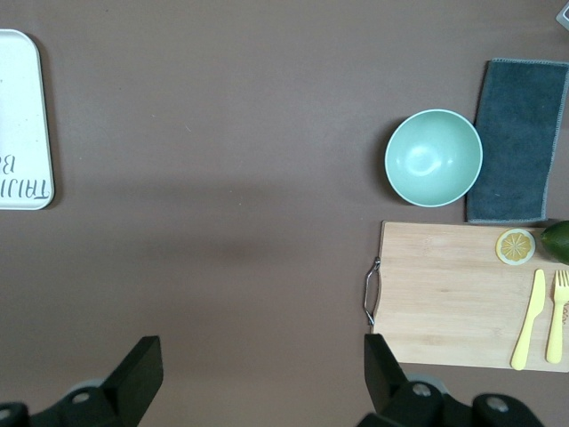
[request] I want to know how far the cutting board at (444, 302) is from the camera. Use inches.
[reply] 21 inches
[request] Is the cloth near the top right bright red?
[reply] No, the cloth near the top right is dark blue-teal, not bright red.
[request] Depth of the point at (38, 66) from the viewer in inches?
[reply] 20 inches
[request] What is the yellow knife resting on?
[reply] The yellow knife is resting on the wooden cutting board.
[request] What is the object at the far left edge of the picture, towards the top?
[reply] A white tray with lettering
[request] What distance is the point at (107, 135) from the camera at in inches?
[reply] 21 inches
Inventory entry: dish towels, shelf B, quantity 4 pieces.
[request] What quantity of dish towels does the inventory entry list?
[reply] 4 pieces
